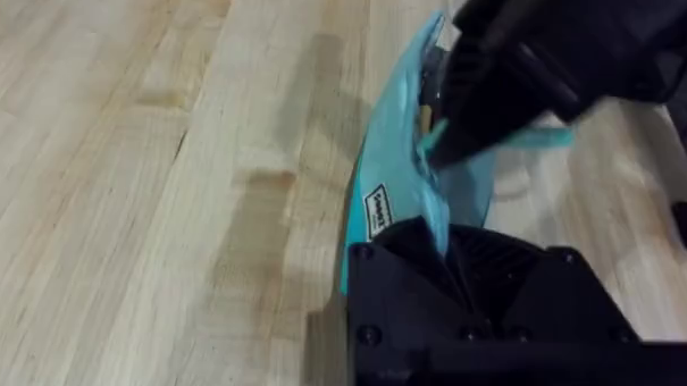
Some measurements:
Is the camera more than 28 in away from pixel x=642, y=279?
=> No.
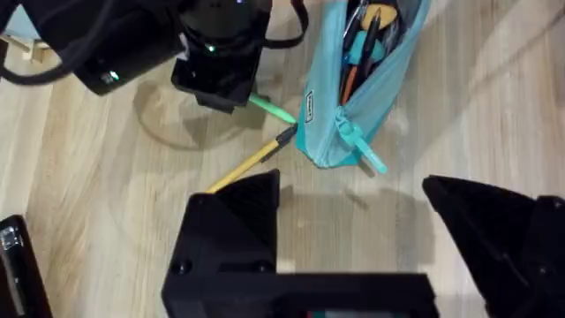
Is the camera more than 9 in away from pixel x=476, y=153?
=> Yes.
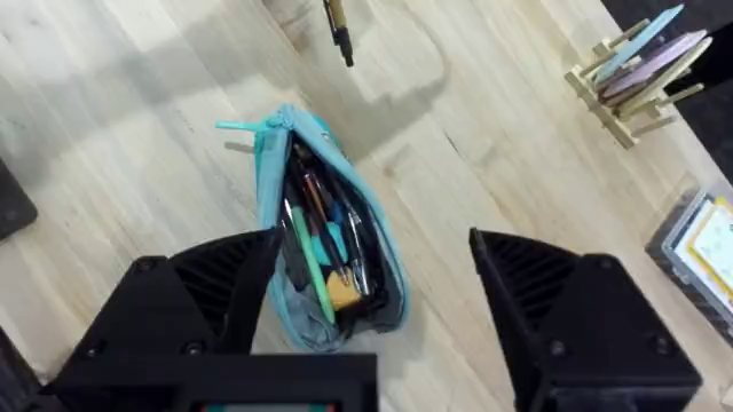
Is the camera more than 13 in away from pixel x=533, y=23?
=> Yes.
